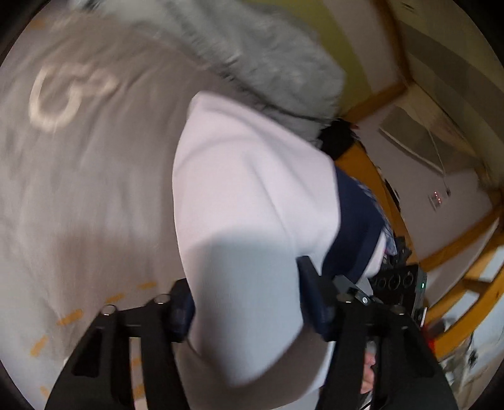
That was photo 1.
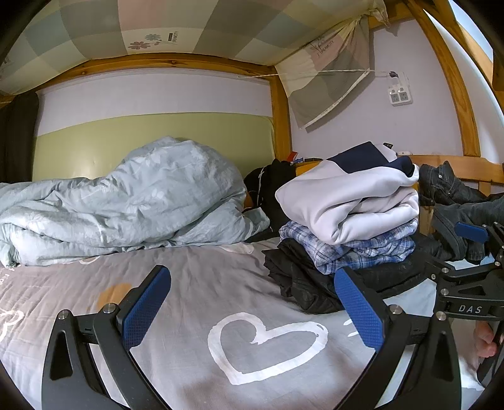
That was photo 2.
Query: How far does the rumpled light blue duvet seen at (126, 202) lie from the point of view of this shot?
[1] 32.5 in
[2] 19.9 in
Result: 2
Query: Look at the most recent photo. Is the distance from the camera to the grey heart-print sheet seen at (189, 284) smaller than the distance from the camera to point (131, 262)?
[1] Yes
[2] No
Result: 1
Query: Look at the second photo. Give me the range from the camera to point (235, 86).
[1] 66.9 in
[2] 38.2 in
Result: 2
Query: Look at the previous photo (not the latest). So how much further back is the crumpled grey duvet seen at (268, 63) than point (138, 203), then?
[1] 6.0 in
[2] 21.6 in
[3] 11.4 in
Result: 3
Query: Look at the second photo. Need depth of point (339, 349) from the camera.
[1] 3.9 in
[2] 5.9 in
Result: 2
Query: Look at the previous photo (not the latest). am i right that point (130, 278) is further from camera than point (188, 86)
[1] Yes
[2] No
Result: 2
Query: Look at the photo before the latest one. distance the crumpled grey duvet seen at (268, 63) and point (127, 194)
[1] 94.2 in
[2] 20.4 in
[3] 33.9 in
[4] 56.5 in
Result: 2
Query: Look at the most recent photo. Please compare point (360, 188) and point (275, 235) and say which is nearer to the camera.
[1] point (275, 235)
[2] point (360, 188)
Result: 2
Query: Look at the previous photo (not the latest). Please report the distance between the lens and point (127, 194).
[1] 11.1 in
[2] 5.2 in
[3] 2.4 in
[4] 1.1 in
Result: 2
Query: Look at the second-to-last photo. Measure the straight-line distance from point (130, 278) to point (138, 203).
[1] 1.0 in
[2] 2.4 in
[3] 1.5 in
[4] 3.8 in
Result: 2
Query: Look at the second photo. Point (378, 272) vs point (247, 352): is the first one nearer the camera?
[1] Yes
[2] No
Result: 2
